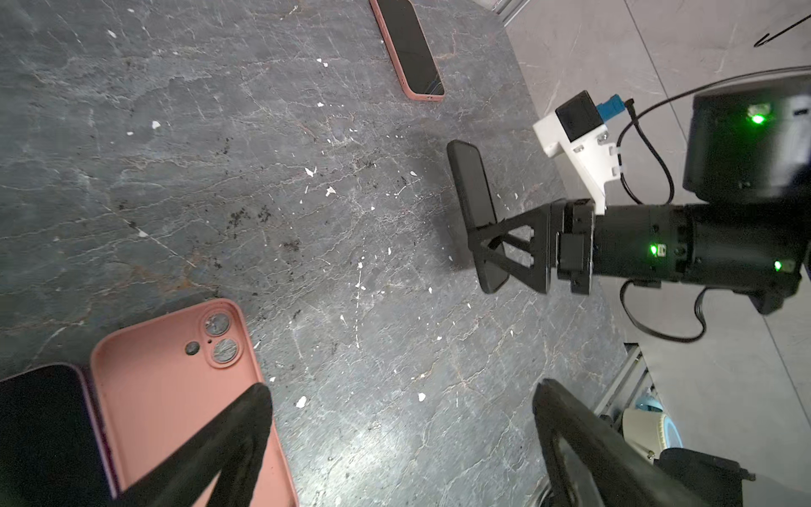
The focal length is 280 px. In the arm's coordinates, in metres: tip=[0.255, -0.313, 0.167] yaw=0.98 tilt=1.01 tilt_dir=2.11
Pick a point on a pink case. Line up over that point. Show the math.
Pink case: at (164, 391)
Spot straight below the gripper: (291, 386)
Offset right in the image ≈ -0.074 m
Offset up in the image ≈ 0.000 m
Image right, in the arm's axes = (cos(yaw), sin(yaw)) = (cos(0.98), sin(0.98)) = (0.557, 0.830)
Image up, in the arm's axes = (-sin(yaw), cos(yaw)) = (-0.830, 0.557)
Move = offset right × image right + offset up × image up = -0.074 × (0.557, 0.830) + 0.000 × (-0.830, 0.557) = (-0.041, -0.061) m
Target = tip + move = (0.255, -0.313) + (-0.041, -0.061) = (0.214, -0.374) m
Distance to move = √((-0.041)² + (-0.061)²) = 0.073 m
Lined up already (within 0.02 m)? 0.073 ≥ 0.02, so no
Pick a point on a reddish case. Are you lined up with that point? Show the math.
Reddish case: at (412, 96)
Spot straight below the gripper: (291, 386)
Offset right in the image ≈ 0.100 m
Offset up in the image ≈ 0.320 m
Image right, in the arm's axes = (cos(yaw), sin(yaw)) = (cos(0.98), sin(0.98)) = (0.557, 0.830)
Image up, in the arm's axes = (-sin(yaw), cos(yaw)) = (-0.830, 0.557)
Move = offset right × image right + offset up × image up = 0.100 × (0.557, 0.830) + 0.320 × (-0.830, 0.557) = (-0.210, 0.261) m
Target = tip + move = (0.255, -0.313) + (-0.210, 0.261) = (0.045, -0.052) m
Distance to move = √((-0.210)² + 0.261²) = 0.335 m
Lined up (within 0.02 m)? 0.335 ≥ 0.02, so no
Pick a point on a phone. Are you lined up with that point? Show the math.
Phone: at (401, 46)
Spot straight below the gripper: (291, 386)
Offset right in the image ≈ 0.077 m
Offset up in the image ≈ 0.382 m
Image right, in the arm's axes = (cos(yaw), sin(yaw)) = (cos(0.98), sin(0.98)) = (0.557, 0.830)
Image up, in the arm's axes = (-sin(yaw), cos(yaw)) = (-0.830, 0.557)
Move = offset right × image right + offset up × image up = 0.077 × (0.557, 0.830) + 0.382 × (-0.830, 0.557) = (-0.274, 0.277) m
Target = tip + move = (0.255, -0.313) + (-0.274, 0.277) = (-0.019, -0.036) m
Distance to move = √((-0.274)² + 0.277²) = 0.390 m
Lined up (within 0.02 m)? 0.390 ≥ 0.02, so no
